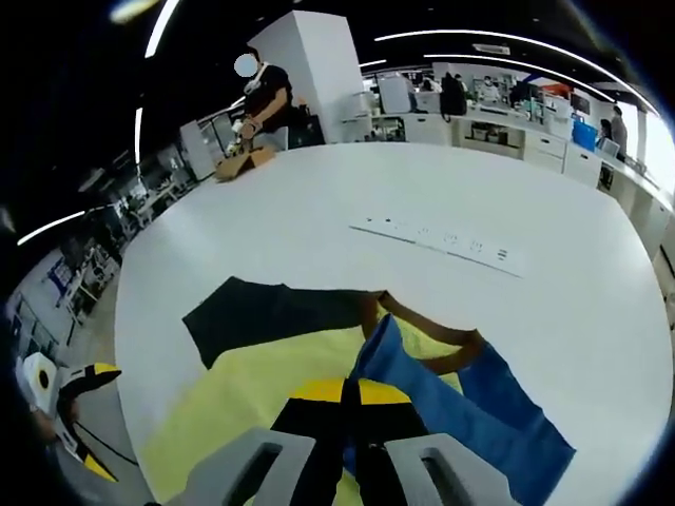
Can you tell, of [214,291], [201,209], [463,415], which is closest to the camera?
[463,415]

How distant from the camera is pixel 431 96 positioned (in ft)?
4.709

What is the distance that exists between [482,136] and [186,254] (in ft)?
15.382

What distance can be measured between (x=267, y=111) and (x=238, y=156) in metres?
0.367

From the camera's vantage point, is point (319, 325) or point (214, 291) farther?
point (214, 291)

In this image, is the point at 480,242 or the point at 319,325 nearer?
the point at 319,325

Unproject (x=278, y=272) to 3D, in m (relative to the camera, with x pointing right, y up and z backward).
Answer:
(-0.109, 0.003, -0.347)

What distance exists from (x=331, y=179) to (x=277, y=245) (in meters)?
0.302

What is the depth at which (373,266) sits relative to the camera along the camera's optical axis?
12.31 inches

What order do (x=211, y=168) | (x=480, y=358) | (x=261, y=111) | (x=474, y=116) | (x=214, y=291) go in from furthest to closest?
(x=211, y=168) > (x=474, y=116) > (x=261, y=111) > (x=214, y=291) > (x=480, y=358)

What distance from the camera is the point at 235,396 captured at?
20.3 centimetres

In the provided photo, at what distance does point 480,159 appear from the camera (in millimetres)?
550

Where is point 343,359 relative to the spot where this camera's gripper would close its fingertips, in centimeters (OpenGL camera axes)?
(-1.5, -3.2, -8.9)

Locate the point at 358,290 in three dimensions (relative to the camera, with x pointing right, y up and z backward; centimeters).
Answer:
(1.3, -2.1, -27.9)

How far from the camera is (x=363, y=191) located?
49.5 cm

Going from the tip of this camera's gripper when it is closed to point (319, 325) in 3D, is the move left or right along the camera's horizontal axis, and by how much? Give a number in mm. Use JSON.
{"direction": "left", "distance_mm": 44}

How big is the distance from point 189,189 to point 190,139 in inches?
48.19

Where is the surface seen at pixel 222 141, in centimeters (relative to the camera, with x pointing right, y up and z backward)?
(-294.7, 311.9, -396.5)

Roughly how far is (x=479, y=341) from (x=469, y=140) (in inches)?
174.82

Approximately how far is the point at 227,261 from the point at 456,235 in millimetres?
429

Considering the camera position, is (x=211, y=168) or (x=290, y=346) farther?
(x=211, y=168)

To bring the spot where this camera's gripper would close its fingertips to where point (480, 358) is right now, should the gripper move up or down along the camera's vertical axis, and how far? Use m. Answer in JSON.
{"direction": "down", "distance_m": 0.027}

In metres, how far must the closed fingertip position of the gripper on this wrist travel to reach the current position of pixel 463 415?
0.107

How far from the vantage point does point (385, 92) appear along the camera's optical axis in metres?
1.599

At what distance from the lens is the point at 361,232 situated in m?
0.378

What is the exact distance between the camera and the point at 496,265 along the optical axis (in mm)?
262

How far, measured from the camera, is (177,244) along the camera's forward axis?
0.580 m
